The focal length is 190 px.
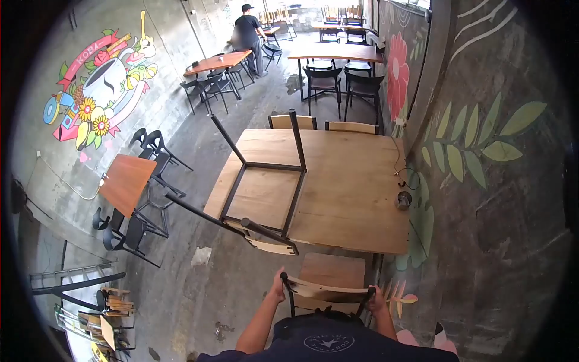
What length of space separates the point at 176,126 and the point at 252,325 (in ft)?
12.12

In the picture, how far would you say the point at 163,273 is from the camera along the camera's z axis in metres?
1.52

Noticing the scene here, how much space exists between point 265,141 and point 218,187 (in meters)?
0.41

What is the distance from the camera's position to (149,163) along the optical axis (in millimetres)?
1486

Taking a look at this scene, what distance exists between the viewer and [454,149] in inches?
19.80

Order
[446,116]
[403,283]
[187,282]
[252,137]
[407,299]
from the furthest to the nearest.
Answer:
[187,282]
[252,137]
[403,283]
[407,299]
[446,116]

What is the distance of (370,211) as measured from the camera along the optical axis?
806 mm

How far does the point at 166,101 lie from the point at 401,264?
3919 millimetres

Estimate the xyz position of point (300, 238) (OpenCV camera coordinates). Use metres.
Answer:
(0.029, 0.243, 0.822)

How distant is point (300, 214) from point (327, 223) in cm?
13.9

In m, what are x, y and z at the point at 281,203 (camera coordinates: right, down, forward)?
(-0.063, 0.091, 0.907)

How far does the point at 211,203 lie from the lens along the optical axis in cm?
99.3

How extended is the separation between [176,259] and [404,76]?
281.5 cm

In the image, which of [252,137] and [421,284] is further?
[252,137]

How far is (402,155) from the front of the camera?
90.9 centimetres

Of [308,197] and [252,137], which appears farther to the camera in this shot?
[252,137]

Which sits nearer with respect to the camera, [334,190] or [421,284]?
[421,284]

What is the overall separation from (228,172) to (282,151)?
35.5 centimetres

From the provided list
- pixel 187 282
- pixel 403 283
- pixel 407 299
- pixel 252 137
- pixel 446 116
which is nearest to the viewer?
pixel 446 116

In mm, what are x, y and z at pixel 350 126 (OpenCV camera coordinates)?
(363, -383, 1127)

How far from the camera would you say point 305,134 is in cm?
113.4

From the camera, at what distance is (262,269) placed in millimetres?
1511

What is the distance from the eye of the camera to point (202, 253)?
1.64 meters
